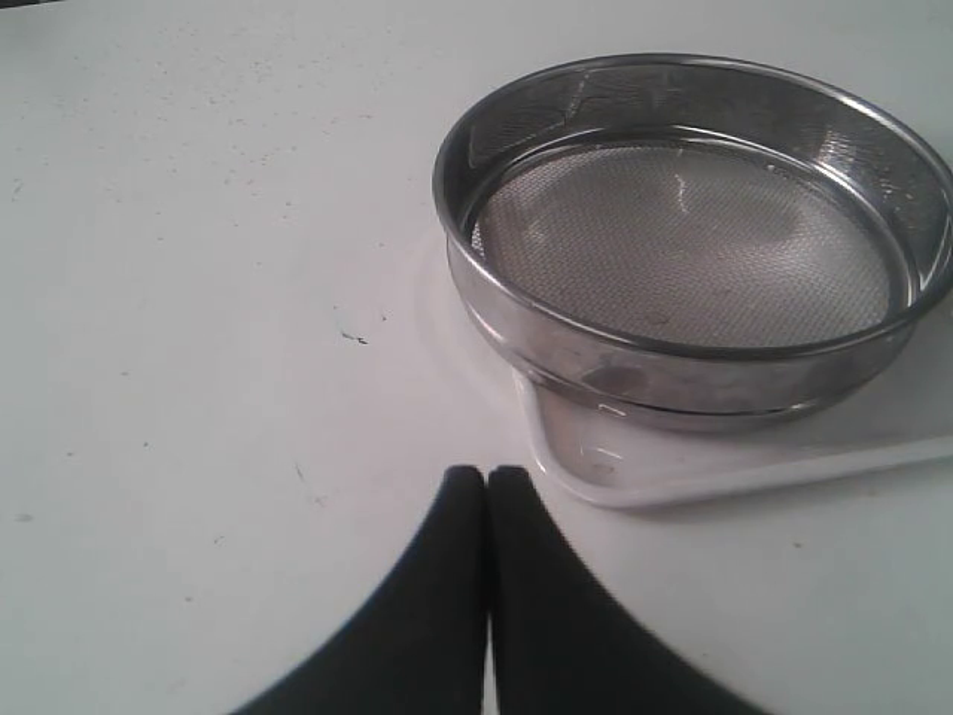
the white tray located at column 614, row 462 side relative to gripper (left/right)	right
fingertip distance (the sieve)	25.7 cm
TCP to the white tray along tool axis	13.4 cm
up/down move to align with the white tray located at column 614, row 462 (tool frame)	down: 7.0 cm
